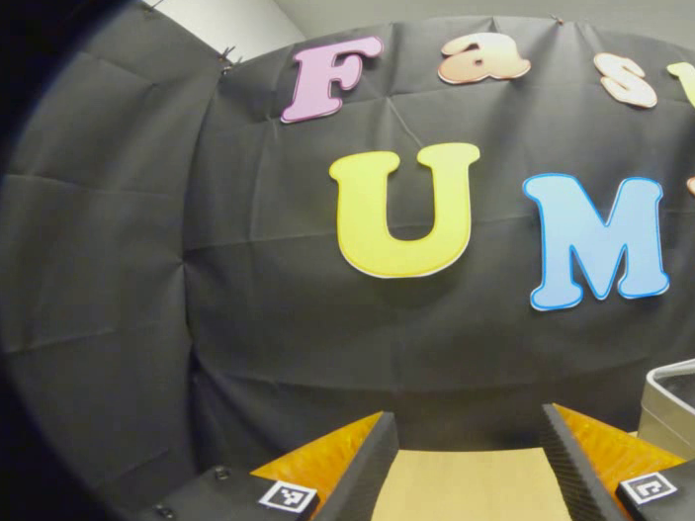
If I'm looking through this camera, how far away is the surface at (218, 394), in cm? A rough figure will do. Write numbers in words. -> eighty-four centimetres
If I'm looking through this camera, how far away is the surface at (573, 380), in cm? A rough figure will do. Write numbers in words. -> fifty-one centimetres
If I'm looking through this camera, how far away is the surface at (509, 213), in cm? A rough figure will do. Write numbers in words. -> fifty-eight centimetres
